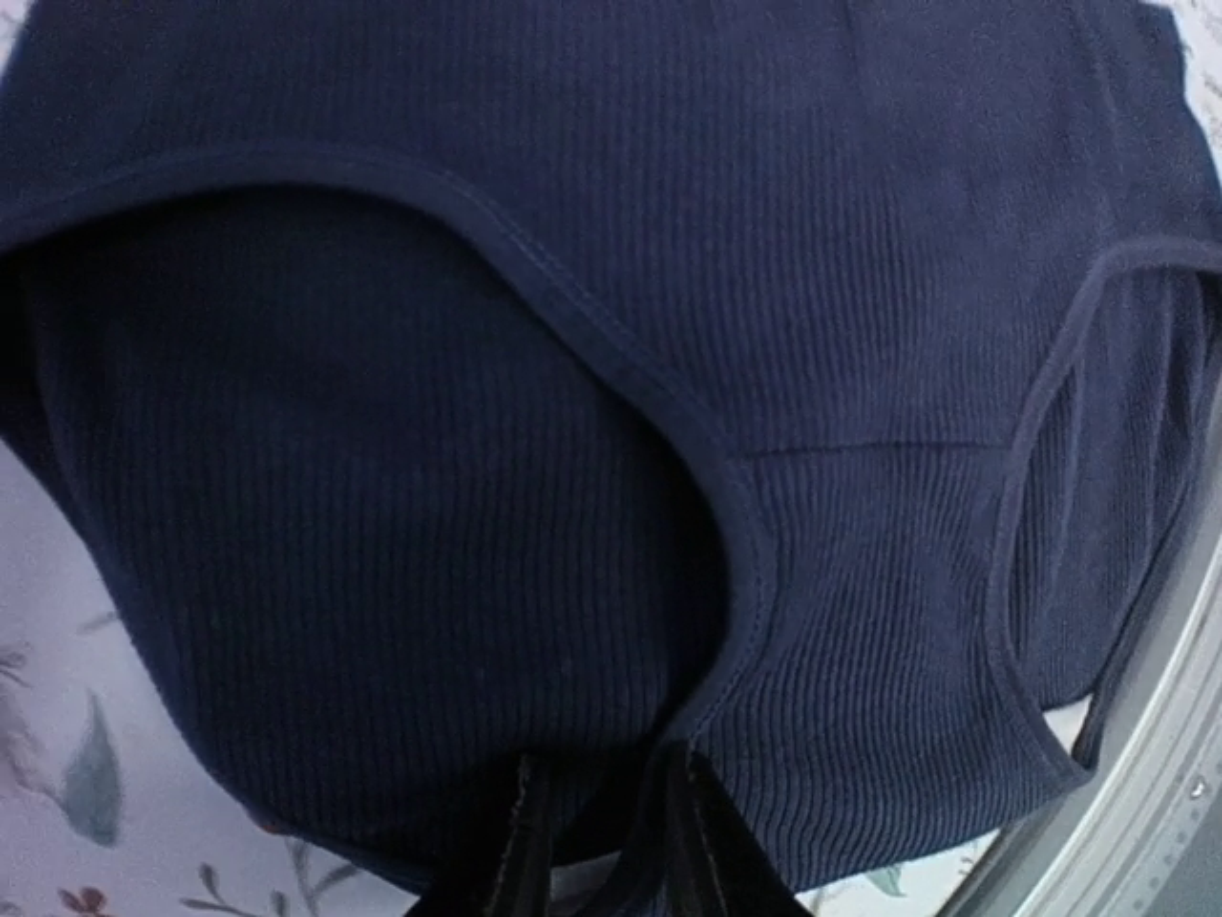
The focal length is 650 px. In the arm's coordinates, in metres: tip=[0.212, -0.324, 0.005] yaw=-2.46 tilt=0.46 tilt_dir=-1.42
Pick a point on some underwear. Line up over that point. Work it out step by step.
Underwear: pixel (575, 287)
Going straight down, the gripper lands at: (607, 779)
Offset right in the picture ≈ -0.004 m
Offset up in the picture ≈ 0.074 m
Picture right, in the arm's axes = (cos(yaw), sin(yaw)) = (cos(-2.46), sin(-2.46)) = (-0.777, -0.630)
Picture up, in the arm's axes = (-sin(yaw), cos(yaw)) = (0.630, -0.777)
Move = offset right * picture right + offset up * picture up = -0.004 * (-0.777, -0.630) + 0.074 * (0.630, -0.777) = (0.050, -0.055) m
Target = tip + move = (0.212, -0.324) + (0.050, -0.055) = (0.262, -0.379) m
Distance to move = sqrt(0.050^2 + (-0.055)^2) = 0.074 m
Lined up before moving (within 0.02 m)? 0.074 >= 0.02, so no
